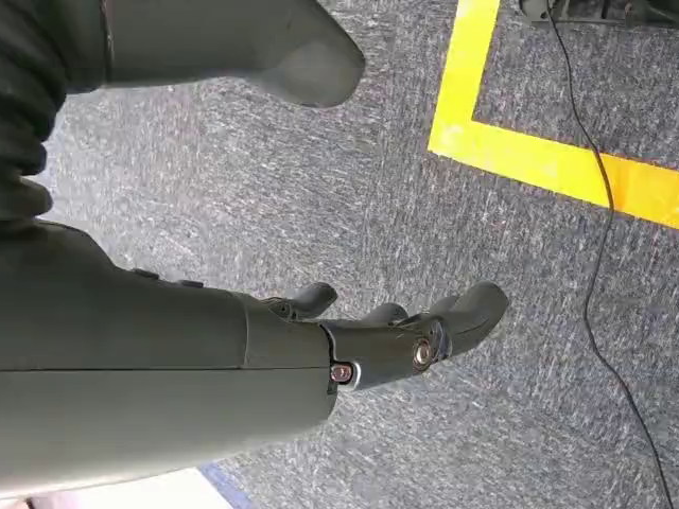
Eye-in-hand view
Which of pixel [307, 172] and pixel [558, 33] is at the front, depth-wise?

pixel [558, 33]

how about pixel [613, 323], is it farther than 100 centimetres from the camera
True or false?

false

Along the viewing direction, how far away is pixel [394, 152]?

78.5 centimetres

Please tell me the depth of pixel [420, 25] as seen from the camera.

70.6 centimetres

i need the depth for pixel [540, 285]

65.9 centimetres

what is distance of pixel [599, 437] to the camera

64.3 centimetres

